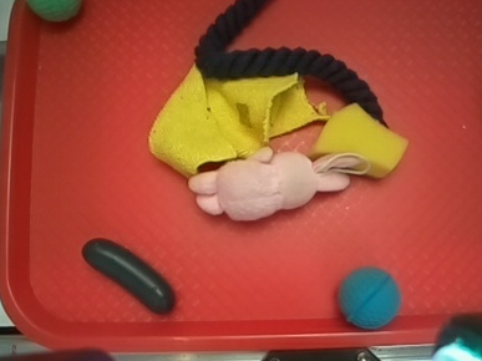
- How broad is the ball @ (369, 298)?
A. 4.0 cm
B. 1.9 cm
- A
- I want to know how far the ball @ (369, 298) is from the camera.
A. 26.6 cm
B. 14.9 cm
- A
